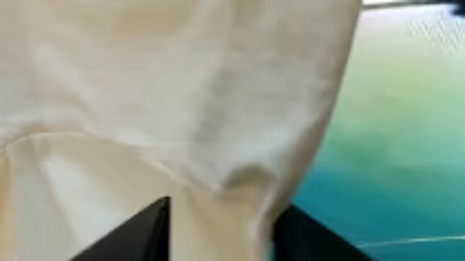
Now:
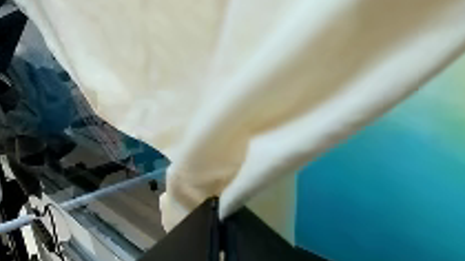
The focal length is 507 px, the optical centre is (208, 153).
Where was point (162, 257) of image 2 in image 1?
on the gripper
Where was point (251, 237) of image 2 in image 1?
on the gripper
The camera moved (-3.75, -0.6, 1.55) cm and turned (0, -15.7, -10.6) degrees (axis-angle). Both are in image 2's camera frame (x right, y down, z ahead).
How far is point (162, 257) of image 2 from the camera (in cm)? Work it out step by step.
In image 1: it moves with the camera, so can't triangulate
Depth by eye: about 11.9 cm
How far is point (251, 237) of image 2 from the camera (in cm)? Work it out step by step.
In image 1: it moves with the camera, so can't triangulate
Depth by eye: about 13.2 cm
